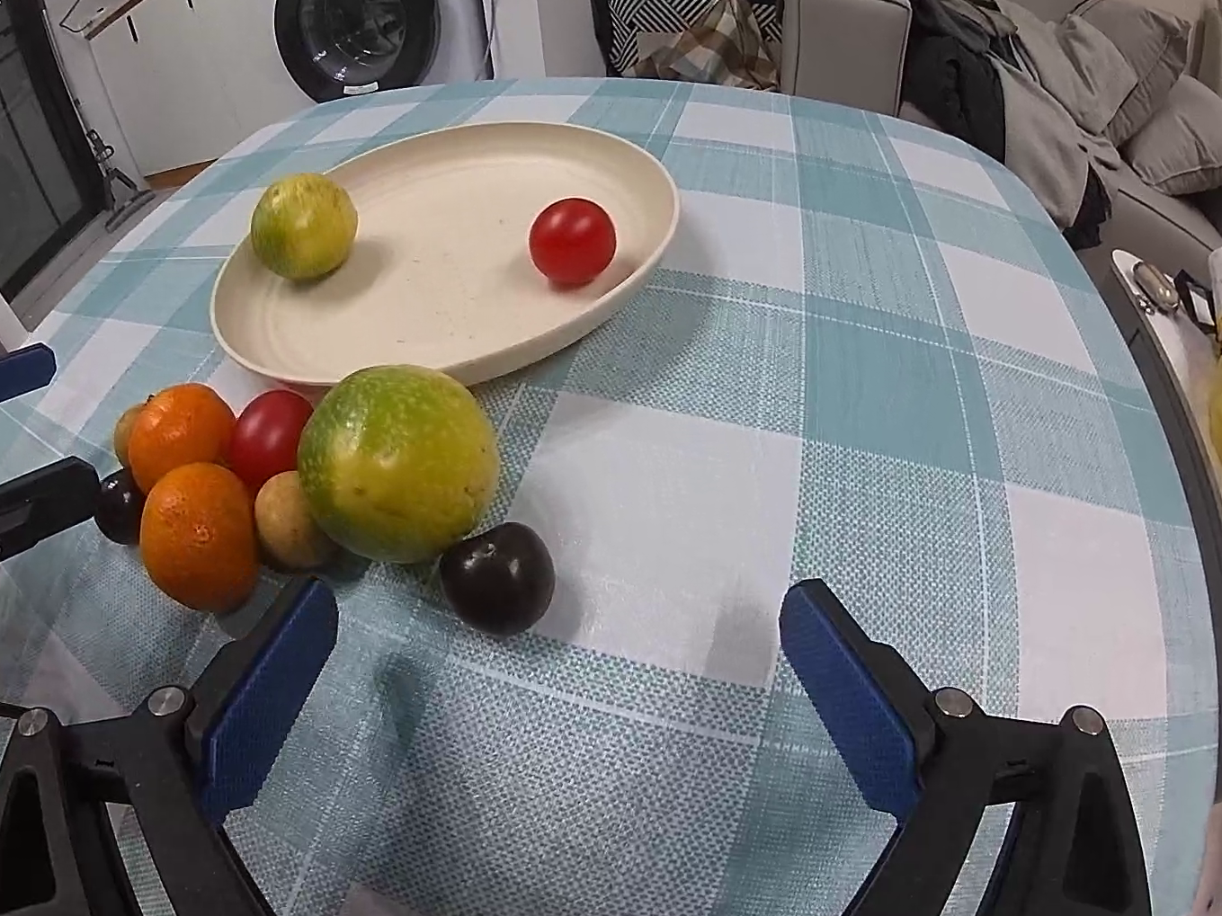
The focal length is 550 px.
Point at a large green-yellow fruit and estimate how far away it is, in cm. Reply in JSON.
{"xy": [398, 464], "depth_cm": 10.6}
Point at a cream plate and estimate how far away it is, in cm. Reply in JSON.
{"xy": [439, 285], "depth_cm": 21.2}
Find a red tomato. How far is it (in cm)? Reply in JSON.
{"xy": [574, 236], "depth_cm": 17.9}
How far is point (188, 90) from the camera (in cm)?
129.3
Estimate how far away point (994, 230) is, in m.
0.222
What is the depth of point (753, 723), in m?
0.107
